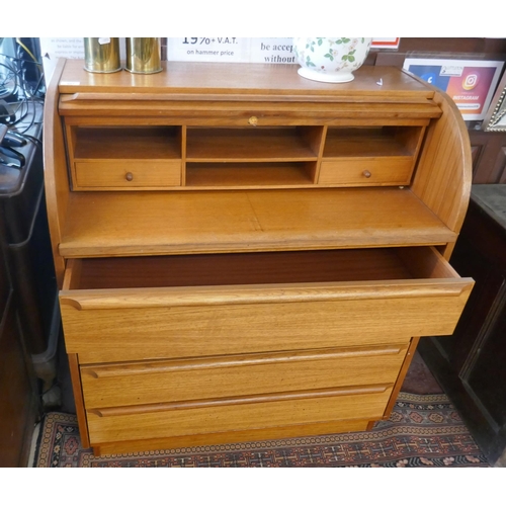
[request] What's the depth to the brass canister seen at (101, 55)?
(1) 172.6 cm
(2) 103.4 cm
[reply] (1) 172.6 cm
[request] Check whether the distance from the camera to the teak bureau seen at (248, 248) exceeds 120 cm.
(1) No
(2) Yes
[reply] (2) Yes
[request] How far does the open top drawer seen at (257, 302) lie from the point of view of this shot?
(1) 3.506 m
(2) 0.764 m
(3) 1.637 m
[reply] (3) 1.637 m
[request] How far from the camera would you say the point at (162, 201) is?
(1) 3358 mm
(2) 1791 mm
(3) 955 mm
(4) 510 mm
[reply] (2) 1791 mm
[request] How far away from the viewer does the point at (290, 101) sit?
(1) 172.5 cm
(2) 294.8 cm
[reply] (1) 172.5 cm
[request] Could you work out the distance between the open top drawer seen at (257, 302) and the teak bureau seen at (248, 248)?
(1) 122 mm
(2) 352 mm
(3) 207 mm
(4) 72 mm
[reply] (1) 122 mm
